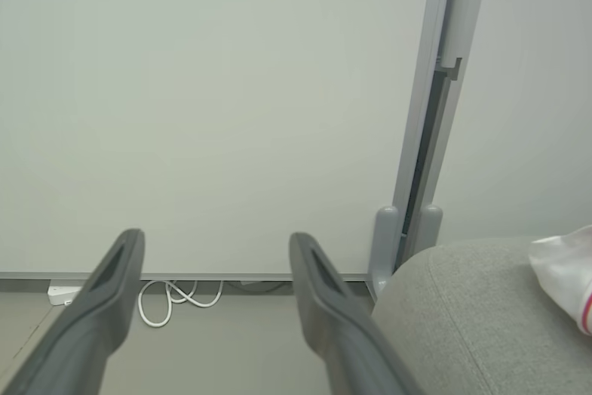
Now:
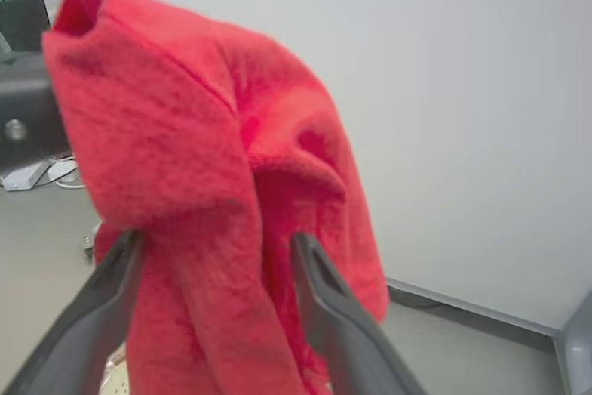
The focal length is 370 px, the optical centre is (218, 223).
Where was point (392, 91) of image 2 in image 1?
[174, 109]
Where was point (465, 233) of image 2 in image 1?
[271, 215]
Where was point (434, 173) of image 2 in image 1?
[230, 170]
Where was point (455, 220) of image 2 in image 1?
[260, 206]
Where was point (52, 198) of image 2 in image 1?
out of view
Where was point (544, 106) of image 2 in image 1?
[287, 98]
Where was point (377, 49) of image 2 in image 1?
[150, 76]
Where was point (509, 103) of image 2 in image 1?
[262, 102]
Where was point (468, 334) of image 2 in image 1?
hidden
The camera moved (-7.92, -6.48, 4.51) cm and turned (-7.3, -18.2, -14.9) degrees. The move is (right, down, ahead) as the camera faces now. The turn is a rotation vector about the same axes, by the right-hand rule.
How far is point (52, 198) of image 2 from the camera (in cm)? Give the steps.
Same point in image 1: out of view, so can't triangulate
Depth ≈ 115.9 cm
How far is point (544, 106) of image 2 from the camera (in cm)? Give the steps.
Same point in image 1: (287, 98)
Lens distortion: too large to triangulate
Depth ≈ 47.0 cm
